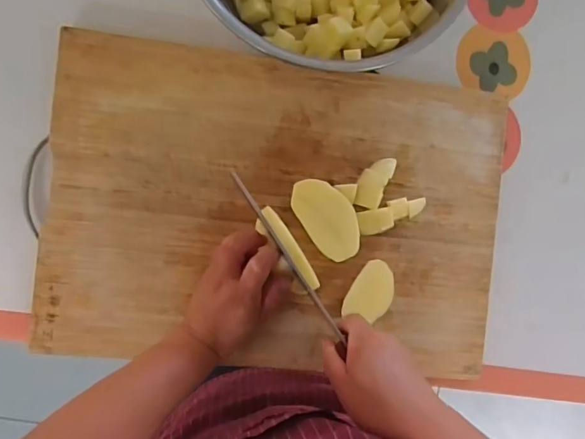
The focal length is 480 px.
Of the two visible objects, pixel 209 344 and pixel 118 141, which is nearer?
pixel 209 344

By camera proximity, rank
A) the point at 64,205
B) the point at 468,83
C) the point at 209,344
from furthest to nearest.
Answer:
the point at 468,83, the point at 64,205, the point at 209,344

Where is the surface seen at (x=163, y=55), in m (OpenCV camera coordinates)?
(-0.137, -0.175, 0.522)

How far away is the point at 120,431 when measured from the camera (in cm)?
38.3

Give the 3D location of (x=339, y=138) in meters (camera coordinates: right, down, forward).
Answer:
(0.053, -0.091, 0.540)

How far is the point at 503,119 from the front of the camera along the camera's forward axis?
563mm

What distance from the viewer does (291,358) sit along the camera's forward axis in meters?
0.541

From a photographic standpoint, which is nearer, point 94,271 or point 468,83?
point 94,271

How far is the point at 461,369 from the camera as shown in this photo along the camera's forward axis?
563 millimetres

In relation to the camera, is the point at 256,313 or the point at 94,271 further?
the point at 94,271

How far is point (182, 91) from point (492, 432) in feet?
4.790

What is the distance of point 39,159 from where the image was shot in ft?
1.728

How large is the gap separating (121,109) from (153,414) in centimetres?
30.7

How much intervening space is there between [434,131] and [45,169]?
43.4cm

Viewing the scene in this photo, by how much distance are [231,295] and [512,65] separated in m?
0.440

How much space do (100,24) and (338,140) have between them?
0.306 meters

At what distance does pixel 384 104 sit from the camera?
546 mm

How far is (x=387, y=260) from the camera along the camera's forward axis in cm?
54.8

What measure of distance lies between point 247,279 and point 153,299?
132 millimetres

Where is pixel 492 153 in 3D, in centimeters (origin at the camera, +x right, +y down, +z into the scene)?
(24.0, -7.9, 56.0)

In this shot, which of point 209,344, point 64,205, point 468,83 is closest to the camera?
point 209,344

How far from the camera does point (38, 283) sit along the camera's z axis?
514mm

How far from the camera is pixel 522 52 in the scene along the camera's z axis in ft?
1.898
